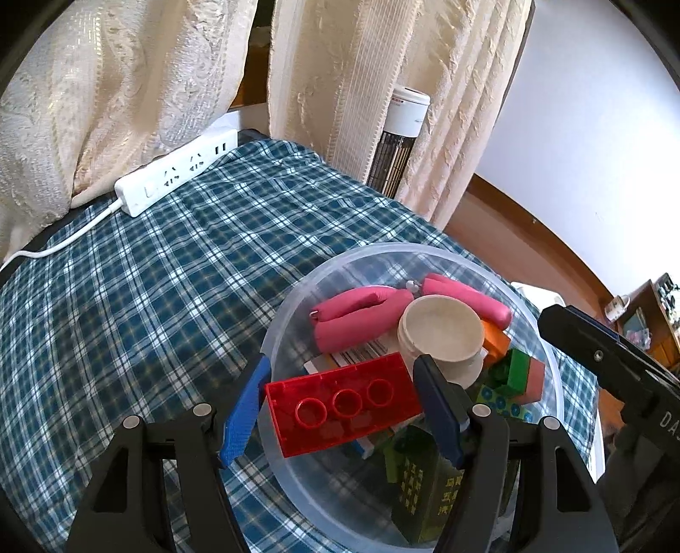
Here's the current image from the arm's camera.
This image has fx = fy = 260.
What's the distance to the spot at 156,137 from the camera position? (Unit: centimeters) About 18.6 centimeters from the camera.
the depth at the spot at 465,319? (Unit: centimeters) About 14.3 centimeters from the camera.
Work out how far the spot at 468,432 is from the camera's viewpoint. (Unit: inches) About 2.6 inches.
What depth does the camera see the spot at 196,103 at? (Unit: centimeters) I'd say 19.4 centimeters.
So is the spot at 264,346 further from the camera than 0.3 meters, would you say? nope
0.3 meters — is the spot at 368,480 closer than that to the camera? yep
